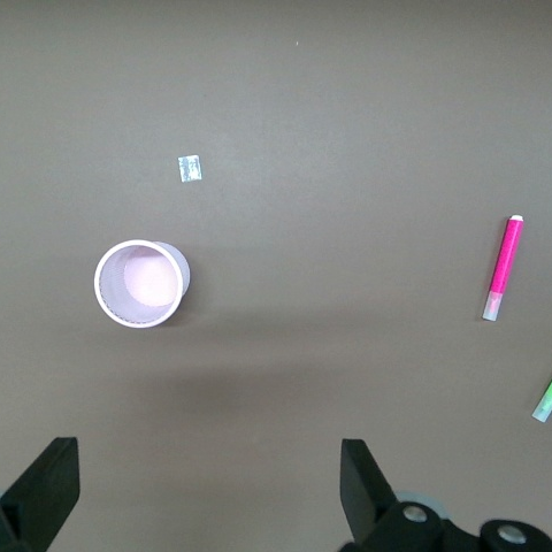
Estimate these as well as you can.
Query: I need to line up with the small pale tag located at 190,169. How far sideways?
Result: 4.8 cm left.
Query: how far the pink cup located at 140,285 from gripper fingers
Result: 37.3 cm.
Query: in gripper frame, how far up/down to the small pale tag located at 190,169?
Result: 16.1 cm up.
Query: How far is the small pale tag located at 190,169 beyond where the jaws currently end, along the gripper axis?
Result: 37.4 cm.
